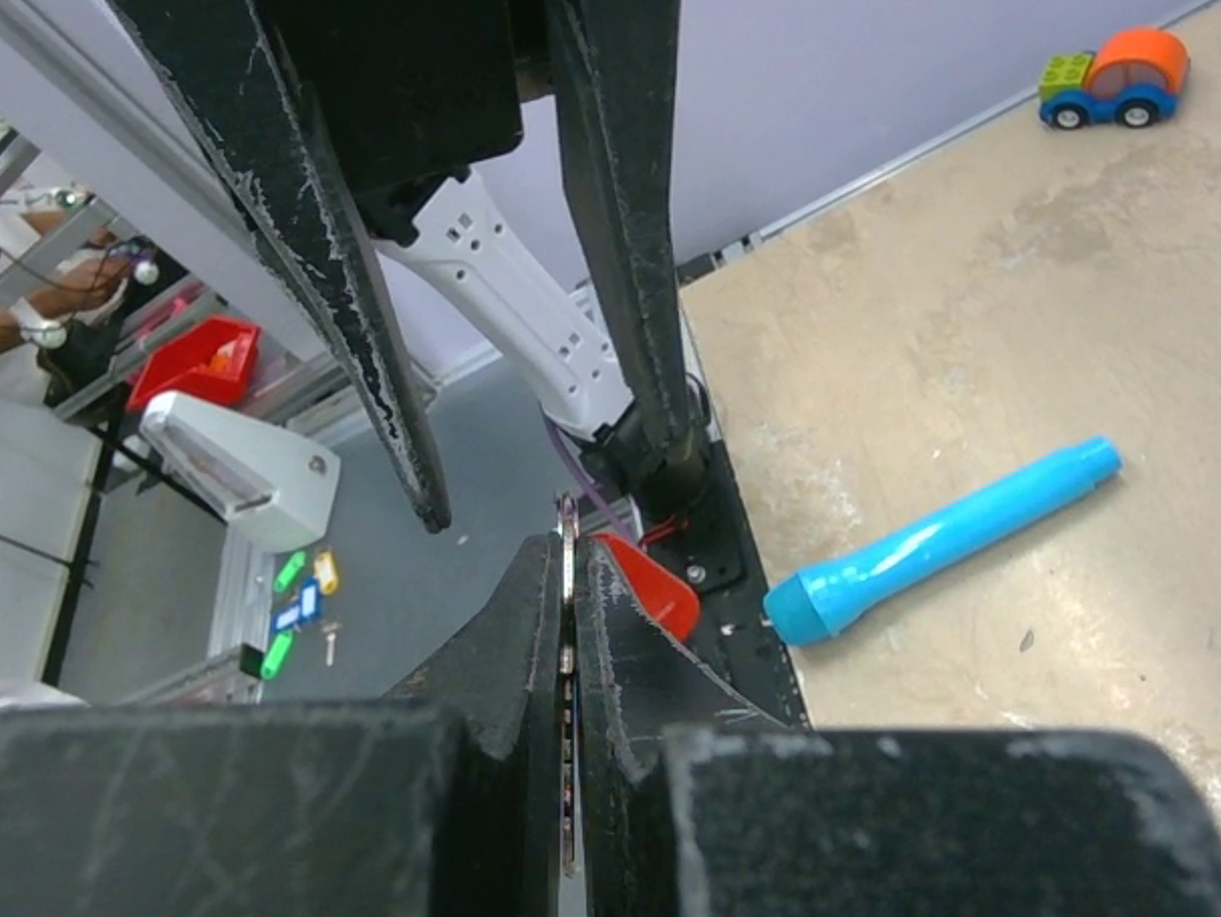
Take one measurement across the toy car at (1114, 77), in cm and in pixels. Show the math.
Real size ≈ 6.0 cm
Edges: (1113, 37), (1116, 120)
Size in pixels = √((1116 - 1113)² + (120 - 37)²) = 83 px
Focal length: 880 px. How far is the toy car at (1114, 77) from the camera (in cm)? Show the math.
Depth = focal length · real size / size in pixels = 880 · 6.0 / 83 = 63.6 cm
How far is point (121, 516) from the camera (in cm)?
289.1
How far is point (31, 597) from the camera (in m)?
2.662
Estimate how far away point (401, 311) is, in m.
0.903
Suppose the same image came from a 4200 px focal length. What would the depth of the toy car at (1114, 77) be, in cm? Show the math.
Depth = focal length · real size / size in pixels = 4200 · 6.0 / 83 = 303.6 cm
